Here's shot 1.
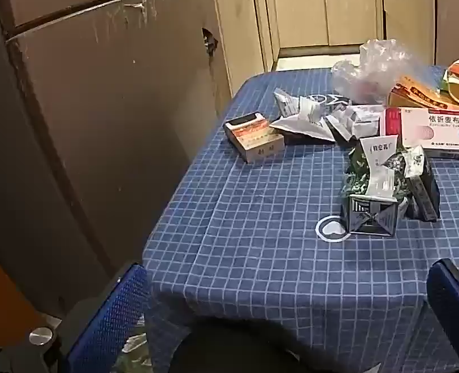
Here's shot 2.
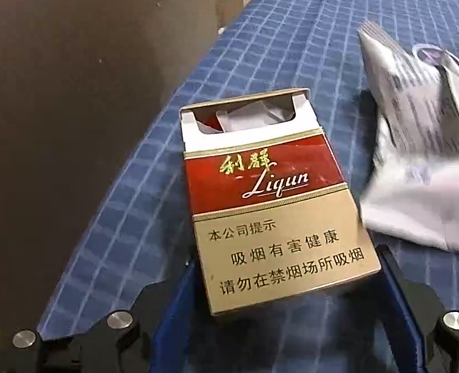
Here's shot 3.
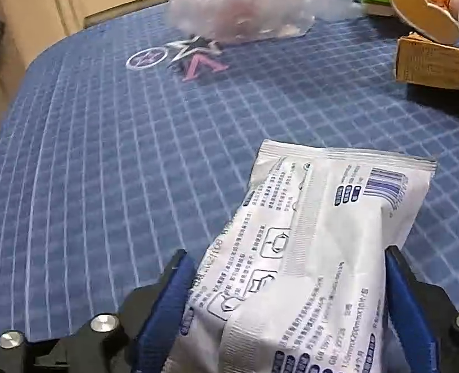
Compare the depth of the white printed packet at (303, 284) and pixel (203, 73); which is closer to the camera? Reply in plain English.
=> Between the white printed packet at (303, 284) and pixel (203, 73), the lens is nearest to the white printed packet at (303, 284).
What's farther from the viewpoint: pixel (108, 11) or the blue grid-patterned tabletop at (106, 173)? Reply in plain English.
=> As for pixel (108, 11) and the blue grid-patterned tabletop at (106, 173), the farther away is pixel (108, 11).
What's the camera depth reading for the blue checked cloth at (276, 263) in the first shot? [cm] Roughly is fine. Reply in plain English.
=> Looking through the camera, the blue checked cloth at (276, 263) in the first shot is about 31 cm away.
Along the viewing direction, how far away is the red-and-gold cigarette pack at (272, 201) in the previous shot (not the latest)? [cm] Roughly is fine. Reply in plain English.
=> The camera is separated from the red-and-gold cigarette pack at (272, 201) in the previous shot (not the latest) by 11 cm.
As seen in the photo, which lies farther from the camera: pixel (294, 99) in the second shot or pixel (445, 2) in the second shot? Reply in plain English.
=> Measured from the camera, the farther of pixel (294, 99) in the second shot and pixel (445, 2) in the second shot is pixel (445, 2) in the second shot.
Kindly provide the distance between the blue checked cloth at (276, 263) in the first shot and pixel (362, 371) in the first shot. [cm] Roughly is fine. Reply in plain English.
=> The Euclidean distance from the blue checked cloth at (276, 263) in the first shot to pixel (362, 371) in the first shot measures 15 cm.
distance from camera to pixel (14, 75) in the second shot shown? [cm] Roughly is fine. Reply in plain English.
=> Pixel (14, 75) in the second shot shown is at a depth of 23 cm.
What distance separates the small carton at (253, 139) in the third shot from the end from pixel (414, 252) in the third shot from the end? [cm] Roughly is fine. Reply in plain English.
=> The distance of the small carton at (253, 139) in the third shot from the end from pixel (414, 252) in the third shot from the end is about 26 cm.
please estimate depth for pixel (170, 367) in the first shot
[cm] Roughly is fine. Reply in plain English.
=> In camera coordinates, pixel (170, 367) in the first shot has a depth of 32 cm.
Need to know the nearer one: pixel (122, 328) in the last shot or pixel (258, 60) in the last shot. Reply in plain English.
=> Looking at pixel (122, 328) in the last shot and pixel (258, 60) in the last shot, the camera sits closer to pixel (122, 328) in the last shot.
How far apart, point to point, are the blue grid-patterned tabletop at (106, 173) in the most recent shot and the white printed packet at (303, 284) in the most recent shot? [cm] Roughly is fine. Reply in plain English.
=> The distance of the blue grid-patterned tabletop at (106, 173) in the most recent shot from the white printed packet at (303, 284) in the most recent shot is about 15 cm.
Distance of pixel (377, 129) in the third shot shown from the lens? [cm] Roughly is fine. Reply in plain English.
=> Relative to the camera, pixel (377, 129) in the third shot shown sits at a depth of 19 cm.
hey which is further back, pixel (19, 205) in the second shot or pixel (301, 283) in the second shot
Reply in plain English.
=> Of the pair pixel (19, 205) in the second shot and pixel (301, 283) in the second shot, the one farther out is pixel (19, 205) in the second shot.
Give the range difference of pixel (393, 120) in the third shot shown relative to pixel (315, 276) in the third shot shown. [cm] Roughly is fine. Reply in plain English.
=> Pixel (393, 120) in the third shot shown sits deeper in the scene than pixel (315, 276) in the third shot shown, by 10 cm.
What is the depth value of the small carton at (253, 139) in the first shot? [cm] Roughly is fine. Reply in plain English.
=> The small carton at (253, 139) in the first shot has a depth from the camera of 45 cm.
